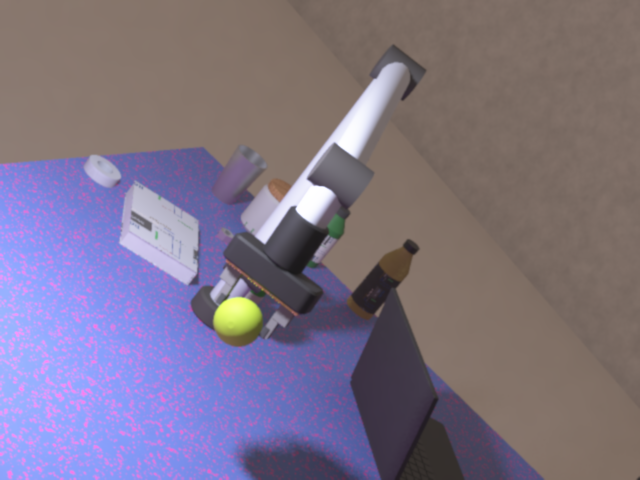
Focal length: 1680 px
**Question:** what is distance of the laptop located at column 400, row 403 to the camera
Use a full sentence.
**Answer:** The laptop located at column 400, row 403 sits 2.64 m from the camera.

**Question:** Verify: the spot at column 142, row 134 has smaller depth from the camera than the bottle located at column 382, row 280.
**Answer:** Nope.

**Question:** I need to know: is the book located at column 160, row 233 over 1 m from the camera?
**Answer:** Yep.

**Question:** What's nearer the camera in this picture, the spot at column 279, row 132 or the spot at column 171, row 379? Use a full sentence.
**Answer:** Between the spot at column 279, row 132 and the spot at column 171, row 379, the one closer to the camera is the spot at column 171, row 379.

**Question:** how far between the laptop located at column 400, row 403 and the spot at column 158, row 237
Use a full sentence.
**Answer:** The laptop located at column 400, row 403 and the spot at column 158, row 237 are 0.48 m apart.

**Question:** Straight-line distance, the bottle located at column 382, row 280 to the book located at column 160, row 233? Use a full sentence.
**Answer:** The 3D distance between the bottle located at column 382, row 280 and the book located at column 160, row 233 comes to 0.51 m.

